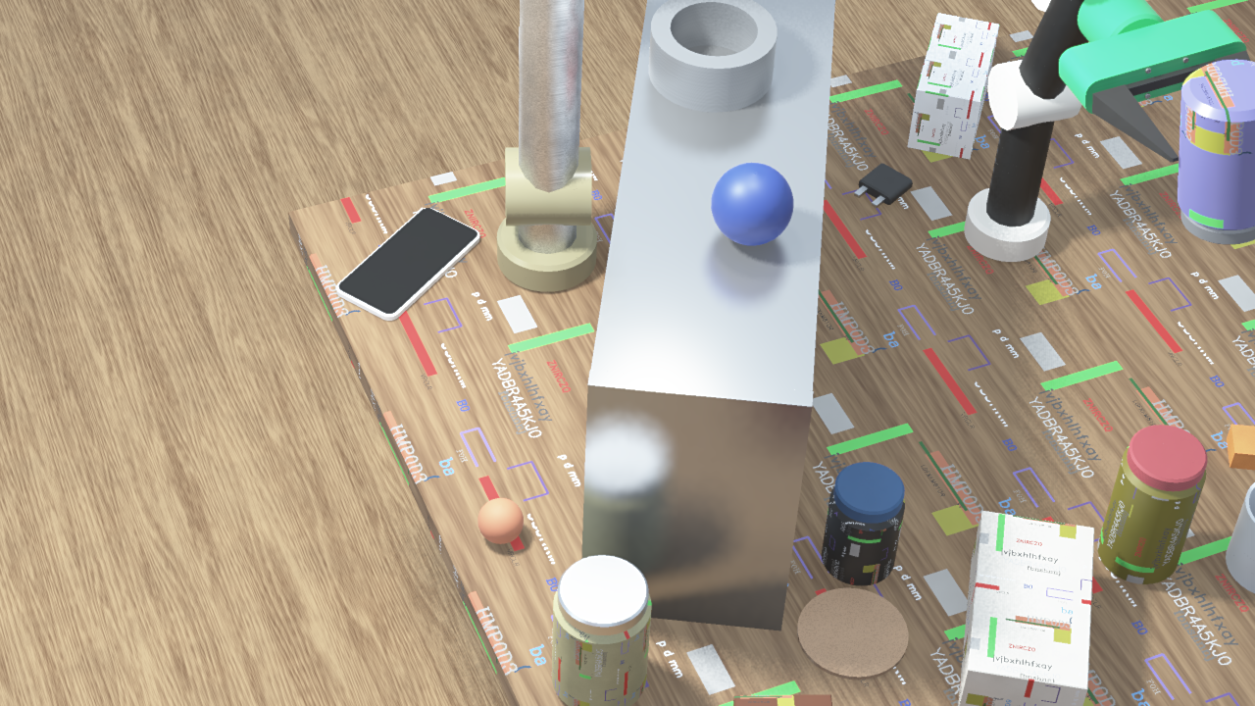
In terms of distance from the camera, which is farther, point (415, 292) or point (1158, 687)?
point (415, 292)

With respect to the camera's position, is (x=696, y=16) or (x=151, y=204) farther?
(x=151, y=204)

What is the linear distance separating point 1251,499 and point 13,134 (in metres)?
2.225

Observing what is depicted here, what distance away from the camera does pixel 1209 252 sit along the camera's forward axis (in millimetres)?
2298

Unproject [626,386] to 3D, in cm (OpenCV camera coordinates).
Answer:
(-0.1, 2.6, 175.6)

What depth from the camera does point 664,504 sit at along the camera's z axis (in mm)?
1846

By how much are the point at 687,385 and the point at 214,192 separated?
188.6cm

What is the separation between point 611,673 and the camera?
6.017ft

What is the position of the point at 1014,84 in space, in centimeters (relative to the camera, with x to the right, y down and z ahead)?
(35.8, -24.8, 213.3)

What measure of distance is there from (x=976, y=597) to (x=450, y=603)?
46.95 inches

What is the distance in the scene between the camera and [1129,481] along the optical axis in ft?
6.313

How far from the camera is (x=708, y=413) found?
1765mm

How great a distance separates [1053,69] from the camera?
6.885ft

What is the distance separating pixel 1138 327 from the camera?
2.220 metres

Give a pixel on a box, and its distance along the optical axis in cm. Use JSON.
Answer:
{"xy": [1028, 614], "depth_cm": 189.0}

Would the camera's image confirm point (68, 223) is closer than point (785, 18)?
No

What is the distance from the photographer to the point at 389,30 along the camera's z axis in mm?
3792

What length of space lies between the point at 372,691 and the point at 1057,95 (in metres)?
1.216
